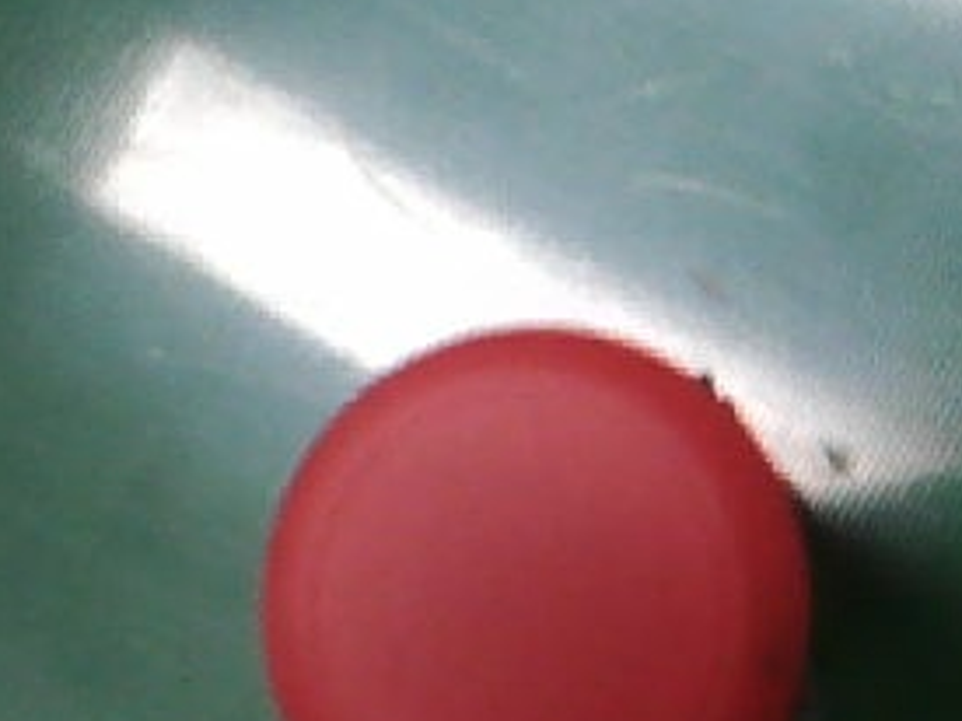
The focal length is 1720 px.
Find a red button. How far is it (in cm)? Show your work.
Location: (536, 575)
Endpoints: (264, 612), (806, 612)
Span in pixels = 806 - 264 = 542 px
True span ≈ 3.8 cm
Distance = focal length · true span / span in pixels = 1720 · 3.8 / 542 = 12.1 cm
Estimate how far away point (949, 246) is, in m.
0.189
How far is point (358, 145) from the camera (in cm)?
19.7
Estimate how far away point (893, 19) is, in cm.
19.1
